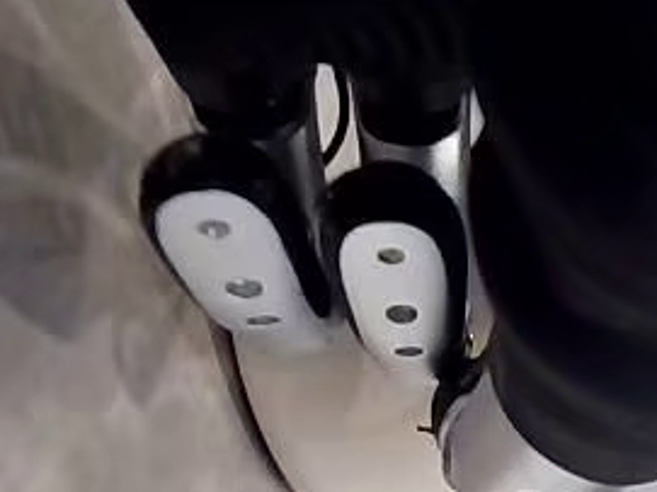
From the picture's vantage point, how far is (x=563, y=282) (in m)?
0.062

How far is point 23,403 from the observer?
89 millimetres

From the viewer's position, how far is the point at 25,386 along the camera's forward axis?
91mm

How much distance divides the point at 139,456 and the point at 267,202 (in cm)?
3.9

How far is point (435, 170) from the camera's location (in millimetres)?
111

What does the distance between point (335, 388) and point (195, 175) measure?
0.056 metres

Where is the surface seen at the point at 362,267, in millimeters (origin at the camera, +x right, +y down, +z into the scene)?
(4, 3, 101)

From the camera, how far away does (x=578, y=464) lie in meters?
0.083

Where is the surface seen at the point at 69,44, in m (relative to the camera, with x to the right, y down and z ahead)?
(-0.034, -0.026, 0.122)

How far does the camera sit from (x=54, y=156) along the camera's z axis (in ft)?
0.362

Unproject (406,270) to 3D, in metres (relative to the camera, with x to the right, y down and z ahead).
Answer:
(0.010, 0.003, 0.100)

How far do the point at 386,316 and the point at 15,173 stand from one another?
1.84 inches

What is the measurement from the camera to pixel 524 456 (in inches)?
3.56

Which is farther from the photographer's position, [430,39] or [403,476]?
[403,476]

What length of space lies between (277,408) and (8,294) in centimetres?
5.9

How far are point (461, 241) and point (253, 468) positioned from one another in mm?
63

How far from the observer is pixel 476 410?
0.097m

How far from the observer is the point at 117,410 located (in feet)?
0.344
